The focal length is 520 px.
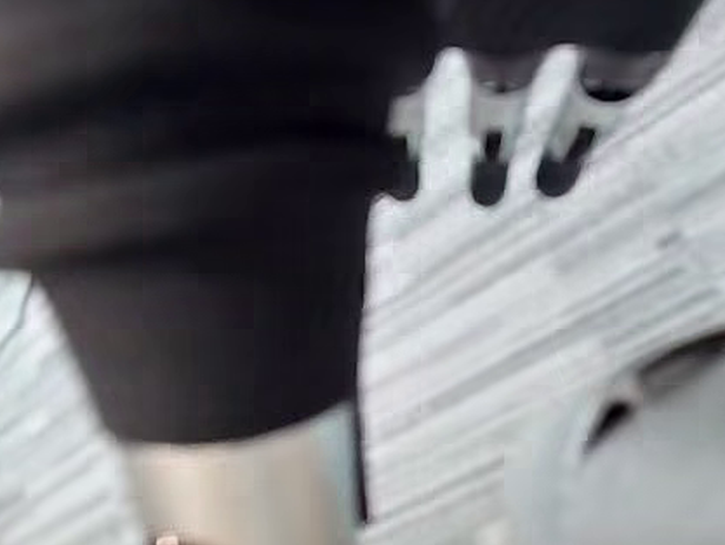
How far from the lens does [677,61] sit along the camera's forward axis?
59.1 cm

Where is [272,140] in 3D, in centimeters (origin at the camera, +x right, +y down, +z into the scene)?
(-0.7, -1.1, 4.6)

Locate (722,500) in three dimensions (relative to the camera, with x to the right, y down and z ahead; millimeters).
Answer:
(111, 70, 148)

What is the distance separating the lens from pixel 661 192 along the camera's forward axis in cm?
56.0

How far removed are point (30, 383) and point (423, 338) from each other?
0.823 m

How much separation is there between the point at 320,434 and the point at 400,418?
62.0 centimetres

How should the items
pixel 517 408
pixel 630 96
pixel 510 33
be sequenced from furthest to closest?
pixel 517 408
pixel 630 96
pixel 510 33

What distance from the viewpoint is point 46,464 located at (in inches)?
38.15

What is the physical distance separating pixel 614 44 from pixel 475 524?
1.874 feet

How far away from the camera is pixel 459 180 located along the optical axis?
0.701m

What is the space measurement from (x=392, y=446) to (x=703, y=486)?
1.685 feet

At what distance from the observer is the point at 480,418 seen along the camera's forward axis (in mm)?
592

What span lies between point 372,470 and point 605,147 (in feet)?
1.583

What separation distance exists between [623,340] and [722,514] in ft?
1.394

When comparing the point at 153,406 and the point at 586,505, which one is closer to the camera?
the point at 153,406

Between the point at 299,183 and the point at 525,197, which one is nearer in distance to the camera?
the point at 299,183

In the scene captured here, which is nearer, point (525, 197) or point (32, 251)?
point (32, 251)

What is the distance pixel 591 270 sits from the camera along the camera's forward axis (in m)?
0.575

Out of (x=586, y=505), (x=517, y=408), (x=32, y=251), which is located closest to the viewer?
(x=32, y=251)

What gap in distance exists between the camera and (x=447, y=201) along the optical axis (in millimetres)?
702

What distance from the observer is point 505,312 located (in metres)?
0.615

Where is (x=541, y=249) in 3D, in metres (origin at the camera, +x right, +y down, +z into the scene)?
(0.213, -0.027, 0.614)

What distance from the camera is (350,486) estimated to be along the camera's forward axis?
2.22 inches
